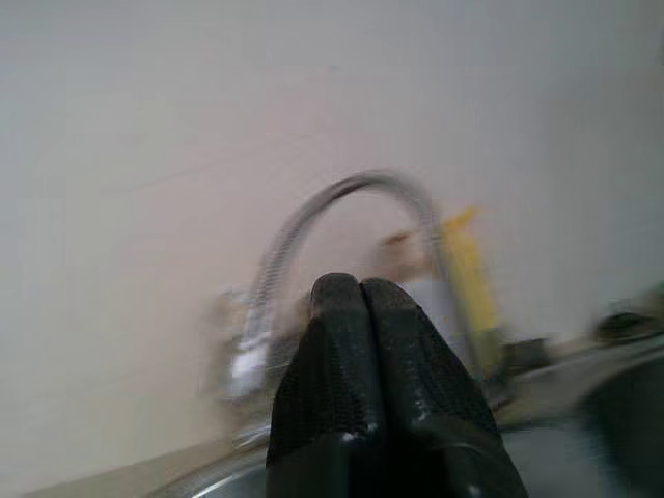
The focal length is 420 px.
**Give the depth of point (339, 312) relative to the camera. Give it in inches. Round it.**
3 in

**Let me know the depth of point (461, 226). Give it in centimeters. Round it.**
52 cm

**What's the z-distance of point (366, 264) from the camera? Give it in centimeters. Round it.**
53 cm

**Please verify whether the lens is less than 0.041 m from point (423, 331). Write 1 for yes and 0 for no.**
0

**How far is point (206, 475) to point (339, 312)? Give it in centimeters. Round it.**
44 cm

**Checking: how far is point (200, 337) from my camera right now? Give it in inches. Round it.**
21 in

